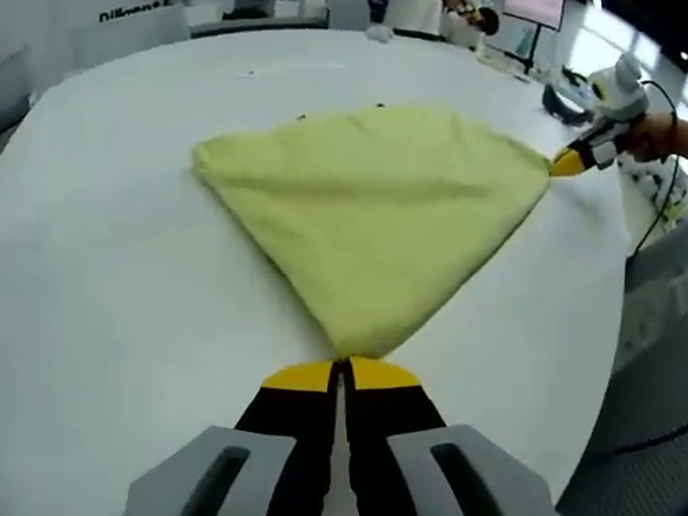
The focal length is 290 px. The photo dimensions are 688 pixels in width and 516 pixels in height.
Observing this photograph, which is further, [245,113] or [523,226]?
[245,113]

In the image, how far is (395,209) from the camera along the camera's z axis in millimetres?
204

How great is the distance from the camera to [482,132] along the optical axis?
1.113ft

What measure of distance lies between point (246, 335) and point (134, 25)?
3.691 feet

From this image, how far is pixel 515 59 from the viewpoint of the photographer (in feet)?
4.856

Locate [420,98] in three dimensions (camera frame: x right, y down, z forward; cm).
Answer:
(12.7, -25.5, 41.1)

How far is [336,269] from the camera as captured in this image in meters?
0.162

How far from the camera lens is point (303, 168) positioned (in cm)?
21.3

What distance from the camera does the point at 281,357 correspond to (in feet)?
0.434

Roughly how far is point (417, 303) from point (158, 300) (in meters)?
0.143

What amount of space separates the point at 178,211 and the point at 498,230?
0.799ft

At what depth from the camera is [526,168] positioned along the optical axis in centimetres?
29.3

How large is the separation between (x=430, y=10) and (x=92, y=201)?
1.790m

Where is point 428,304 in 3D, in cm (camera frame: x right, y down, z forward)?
(4.8, 2.7, 15.9)

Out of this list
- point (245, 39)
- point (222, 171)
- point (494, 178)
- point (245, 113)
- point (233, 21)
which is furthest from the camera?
point (233, 21)

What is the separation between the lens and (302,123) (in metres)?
0.261

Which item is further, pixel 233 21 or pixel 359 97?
pixel 233 21

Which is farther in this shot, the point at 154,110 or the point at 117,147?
the point at 154,110

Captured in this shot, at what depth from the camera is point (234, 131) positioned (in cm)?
25.9

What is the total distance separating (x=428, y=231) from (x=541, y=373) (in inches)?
4.87

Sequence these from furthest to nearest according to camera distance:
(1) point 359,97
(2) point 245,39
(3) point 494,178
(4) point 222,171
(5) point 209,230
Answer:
(2) point 245,39
(1) point 359,97
(3) point 494,178
(4) point 222,171
(5) point 209,230

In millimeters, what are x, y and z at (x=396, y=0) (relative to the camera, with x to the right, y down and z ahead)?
(317, -1413, 1132)

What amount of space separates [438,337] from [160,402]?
0.145 m
